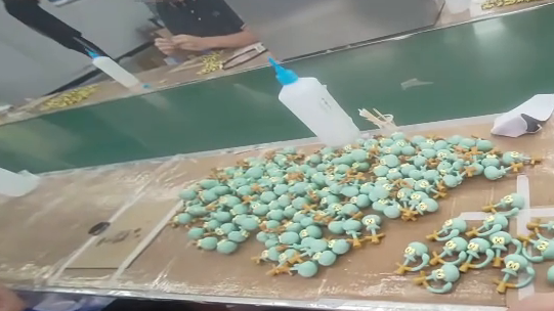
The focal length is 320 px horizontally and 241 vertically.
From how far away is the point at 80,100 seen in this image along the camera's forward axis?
2.43 m

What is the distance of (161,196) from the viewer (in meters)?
0.89

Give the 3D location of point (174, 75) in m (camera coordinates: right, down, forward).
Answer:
(-0.390, -0.459, 2.032)

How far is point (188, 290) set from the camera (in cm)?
56.7

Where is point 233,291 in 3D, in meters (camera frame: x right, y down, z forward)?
(-0.063, 0.248, 0.503)

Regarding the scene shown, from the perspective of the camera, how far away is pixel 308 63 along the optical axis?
1.35 metres

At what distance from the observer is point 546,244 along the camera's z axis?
239mm

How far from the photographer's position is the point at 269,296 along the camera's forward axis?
0.45 metres

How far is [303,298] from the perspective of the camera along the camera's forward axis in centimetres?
41.3

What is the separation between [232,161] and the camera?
33.78 inches

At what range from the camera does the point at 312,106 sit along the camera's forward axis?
594 millimetres
